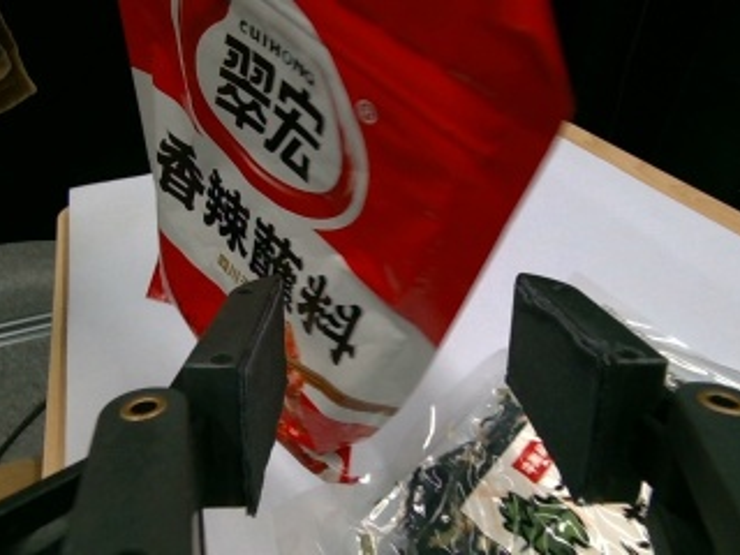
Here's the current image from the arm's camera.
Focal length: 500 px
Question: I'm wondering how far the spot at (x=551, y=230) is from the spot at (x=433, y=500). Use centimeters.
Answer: around 27.2 centimeters

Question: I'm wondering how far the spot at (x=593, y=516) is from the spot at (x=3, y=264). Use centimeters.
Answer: around 161.2 centimeters

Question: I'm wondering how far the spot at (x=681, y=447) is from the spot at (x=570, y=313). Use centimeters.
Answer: around 2.7 centimeters

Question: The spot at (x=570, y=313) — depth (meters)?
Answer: around 0.086 meters

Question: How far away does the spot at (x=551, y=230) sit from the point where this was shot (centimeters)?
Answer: around 41.9 centimeters

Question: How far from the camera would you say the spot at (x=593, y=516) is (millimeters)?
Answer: around 214 millimeters

